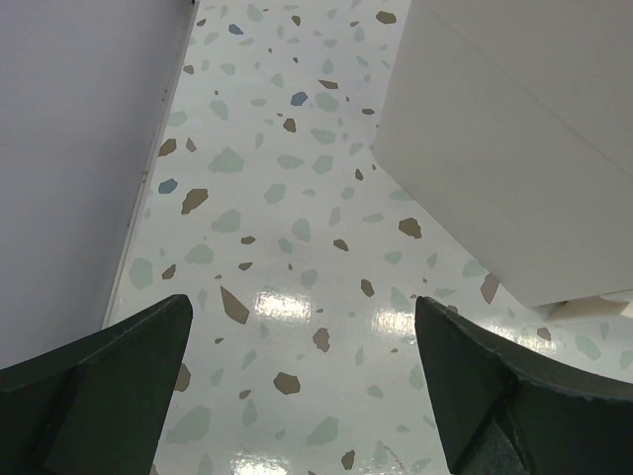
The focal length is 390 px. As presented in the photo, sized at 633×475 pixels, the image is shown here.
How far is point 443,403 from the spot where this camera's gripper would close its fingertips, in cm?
6.1

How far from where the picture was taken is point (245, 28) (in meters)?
0.349

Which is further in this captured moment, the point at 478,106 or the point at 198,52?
the point at 198,52

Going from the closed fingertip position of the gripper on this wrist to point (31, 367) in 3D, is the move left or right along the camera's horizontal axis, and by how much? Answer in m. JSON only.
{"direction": "left", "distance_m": 0.053}

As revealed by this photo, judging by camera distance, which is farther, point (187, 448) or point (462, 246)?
point (462, 246)

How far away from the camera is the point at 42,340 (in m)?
0.271

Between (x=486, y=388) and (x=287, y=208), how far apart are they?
0.771 feet

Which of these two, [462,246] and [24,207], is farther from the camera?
[462,246]

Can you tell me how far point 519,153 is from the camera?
0.604ft

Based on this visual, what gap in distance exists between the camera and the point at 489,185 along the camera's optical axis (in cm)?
21.9

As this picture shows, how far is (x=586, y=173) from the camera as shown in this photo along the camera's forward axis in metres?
0.160

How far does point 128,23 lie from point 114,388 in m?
0.331

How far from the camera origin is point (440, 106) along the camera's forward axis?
20.9 centimetres

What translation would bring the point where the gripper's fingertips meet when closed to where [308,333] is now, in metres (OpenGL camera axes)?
(-0.003, -0.043, -0.132)

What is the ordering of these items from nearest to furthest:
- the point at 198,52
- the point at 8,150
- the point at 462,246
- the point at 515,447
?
the point at 515,447 → the point at 8,150 → the point at 462,246 → the point at 198,52

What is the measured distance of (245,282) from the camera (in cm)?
28.9

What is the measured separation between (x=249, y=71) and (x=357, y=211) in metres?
0.159

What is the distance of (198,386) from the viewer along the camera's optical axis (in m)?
0.270

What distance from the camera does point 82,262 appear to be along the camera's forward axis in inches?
11.90

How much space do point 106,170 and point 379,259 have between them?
0.235m

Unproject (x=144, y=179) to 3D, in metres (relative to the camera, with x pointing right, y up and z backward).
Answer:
(-0.156, 0.054, -0.336)

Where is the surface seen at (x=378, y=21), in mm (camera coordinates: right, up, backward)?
(51, 202, -352)

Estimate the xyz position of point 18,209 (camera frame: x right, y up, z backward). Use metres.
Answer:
(-0.188, 0.019, -0.235)

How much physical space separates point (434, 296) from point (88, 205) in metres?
0.277

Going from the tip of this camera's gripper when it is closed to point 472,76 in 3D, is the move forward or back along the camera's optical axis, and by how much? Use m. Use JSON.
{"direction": "forward", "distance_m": 0.029}

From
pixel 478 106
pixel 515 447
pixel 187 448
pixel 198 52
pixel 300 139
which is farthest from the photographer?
pixel 198 52

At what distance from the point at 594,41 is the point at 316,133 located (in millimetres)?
220
